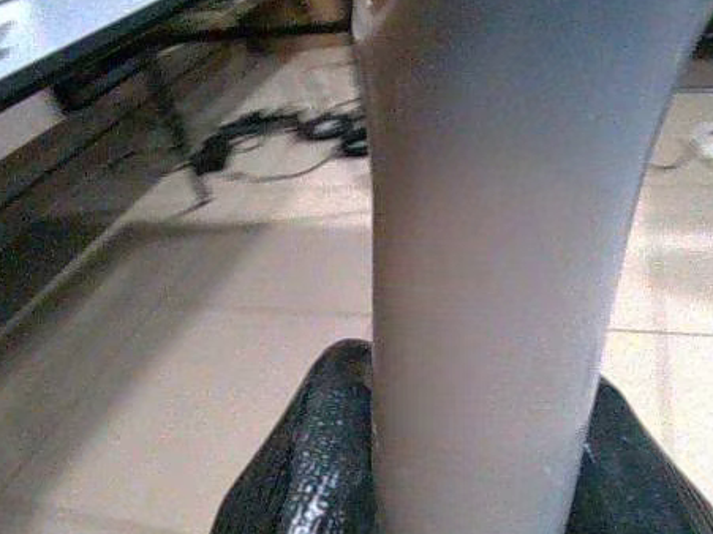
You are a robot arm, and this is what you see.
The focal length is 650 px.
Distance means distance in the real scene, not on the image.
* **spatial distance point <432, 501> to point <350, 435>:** 10 mm
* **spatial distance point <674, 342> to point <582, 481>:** 1090 mm
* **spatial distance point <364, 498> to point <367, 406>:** 10 mm
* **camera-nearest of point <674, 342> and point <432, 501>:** Point <432, 501>
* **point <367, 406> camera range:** 67 mm
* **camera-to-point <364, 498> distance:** 60 mm
